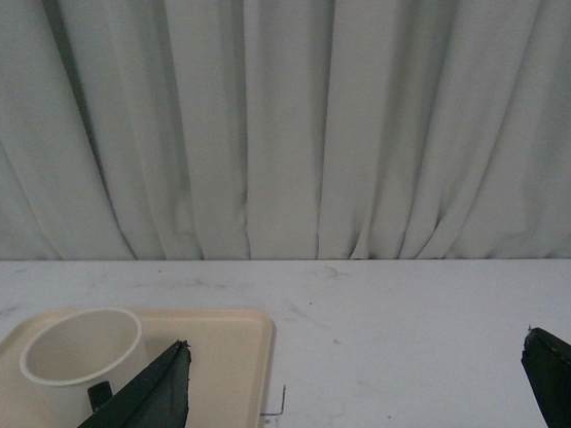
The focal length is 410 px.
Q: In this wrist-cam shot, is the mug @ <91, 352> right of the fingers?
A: No.
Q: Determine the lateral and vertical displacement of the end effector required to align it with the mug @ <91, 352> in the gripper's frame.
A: 22.4 cm left, 22.1 cm down.
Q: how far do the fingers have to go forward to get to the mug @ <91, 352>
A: 22.5 cm.
